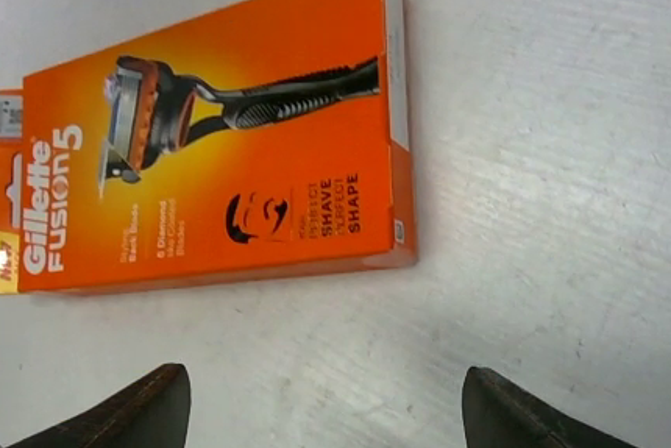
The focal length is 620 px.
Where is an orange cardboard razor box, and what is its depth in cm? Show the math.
Position in the image: (227, 145)
Endpoints: (185, 22), (207, 282)
Span in the image = sqrt((207 - 185)**2 + (282 - 22)**2) = 261 px
Real span ~ 10.1 cm
Distance = focal length * real span / span in the image = 620 * 10.1 / 261 = 24.0 cm
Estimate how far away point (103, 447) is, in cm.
9.6
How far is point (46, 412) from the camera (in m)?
0.292
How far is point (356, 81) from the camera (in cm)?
20.0
